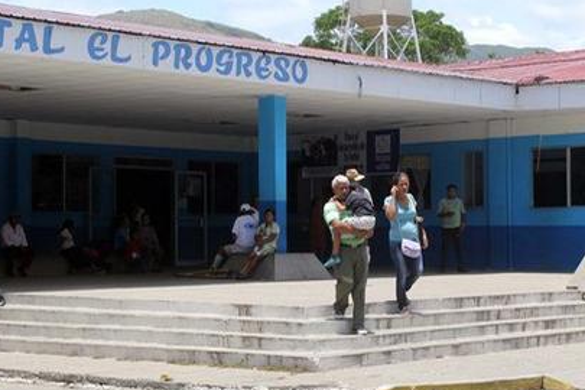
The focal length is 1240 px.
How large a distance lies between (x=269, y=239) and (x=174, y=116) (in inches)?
204

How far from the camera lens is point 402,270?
1380cm

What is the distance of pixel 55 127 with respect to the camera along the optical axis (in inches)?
977

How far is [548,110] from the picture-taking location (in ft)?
74.1

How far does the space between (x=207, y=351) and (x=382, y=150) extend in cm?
1328

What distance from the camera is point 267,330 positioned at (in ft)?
43.4

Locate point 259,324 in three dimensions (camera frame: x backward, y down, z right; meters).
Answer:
(-13.32, 1.39, -0.36)

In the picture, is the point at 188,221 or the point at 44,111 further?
the point at 188,221

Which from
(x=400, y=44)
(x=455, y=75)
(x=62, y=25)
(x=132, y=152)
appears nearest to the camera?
(x=62, y=25)

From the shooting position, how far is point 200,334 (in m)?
13.5

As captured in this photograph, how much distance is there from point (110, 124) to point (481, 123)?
24.5 ft

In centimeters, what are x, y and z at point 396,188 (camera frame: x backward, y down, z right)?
(-1347, -7, 113)

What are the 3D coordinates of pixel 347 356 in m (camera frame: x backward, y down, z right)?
(-12.55, 1.63, 0.56)

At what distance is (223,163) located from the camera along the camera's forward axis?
27.9 meters

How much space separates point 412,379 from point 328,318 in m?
1.81

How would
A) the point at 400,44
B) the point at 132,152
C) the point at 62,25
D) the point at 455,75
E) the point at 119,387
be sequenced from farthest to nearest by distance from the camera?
the point at 400,44 > the point at 132,152 > the point at 455,75 > the point at 62,25 > the point at 119,387

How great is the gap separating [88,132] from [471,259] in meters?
8.16

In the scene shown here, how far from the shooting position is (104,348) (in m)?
13.9

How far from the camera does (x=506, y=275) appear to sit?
22.0m

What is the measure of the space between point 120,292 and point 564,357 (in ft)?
19.8

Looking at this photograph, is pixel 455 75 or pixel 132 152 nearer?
pixel 455 75

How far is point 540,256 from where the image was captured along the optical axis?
78.1ft

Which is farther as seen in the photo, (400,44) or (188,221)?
(400,44)
